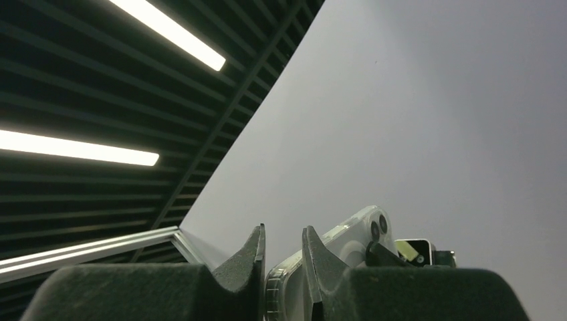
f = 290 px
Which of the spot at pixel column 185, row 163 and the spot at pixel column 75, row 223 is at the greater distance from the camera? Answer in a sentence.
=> The spot at pixel column 185, row 163 is the more distant one.
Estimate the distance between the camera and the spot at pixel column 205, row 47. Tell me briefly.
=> Somewhere near 6.6 feet.
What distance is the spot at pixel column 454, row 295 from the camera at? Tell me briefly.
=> 0.1 feet or so.
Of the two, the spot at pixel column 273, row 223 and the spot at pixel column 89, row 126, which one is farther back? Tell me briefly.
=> Farther: the spot at pixel column 89, row 126
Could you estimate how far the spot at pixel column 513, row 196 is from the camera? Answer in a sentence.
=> The depth is 2.0 feet.
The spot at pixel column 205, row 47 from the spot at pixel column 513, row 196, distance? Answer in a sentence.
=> It's about 6.5 feet.
